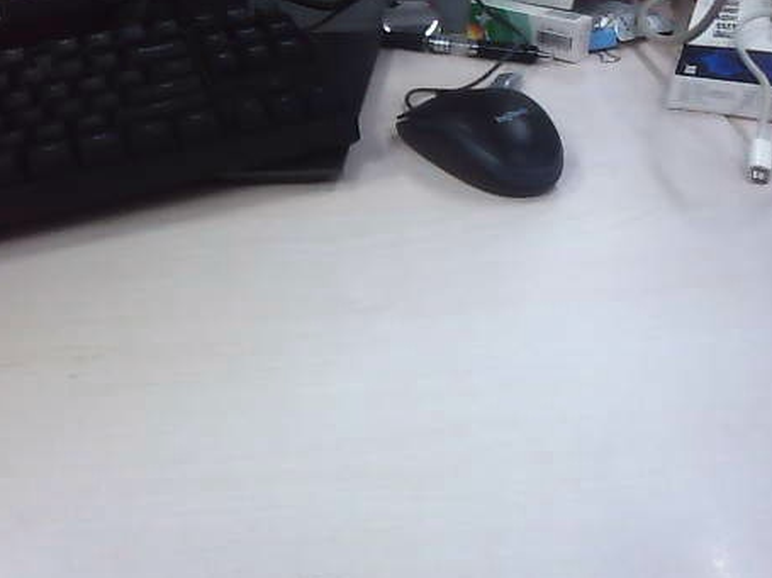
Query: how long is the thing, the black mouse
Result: 3.4 inches
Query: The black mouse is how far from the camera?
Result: 15.8 inches
